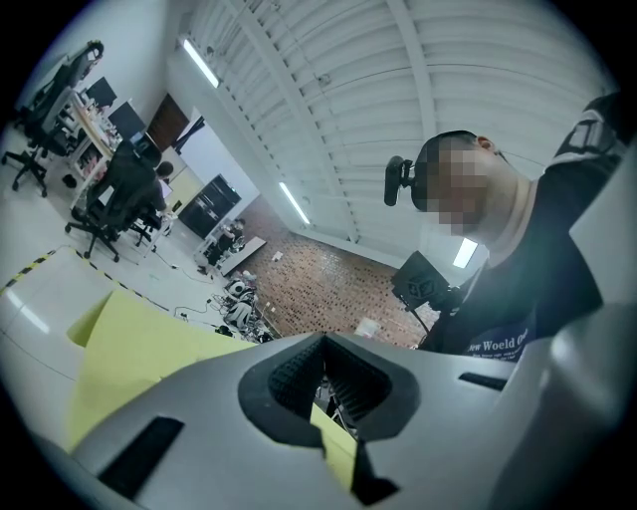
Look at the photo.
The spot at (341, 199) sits two hundred sixty centimetres from the camera.
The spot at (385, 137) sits one hundred forty-one centimetres from the camera.
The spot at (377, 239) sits three hundred eighteen centimetres from the camera.
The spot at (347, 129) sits one hundred fifty-eight centimetres from the camera.
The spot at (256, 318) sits two hundred seventy-seven centimetres from the camera.
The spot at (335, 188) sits two hundred forty-eight centimetres from the camera.
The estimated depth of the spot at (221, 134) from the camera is two hundred forty-eight centimetres.
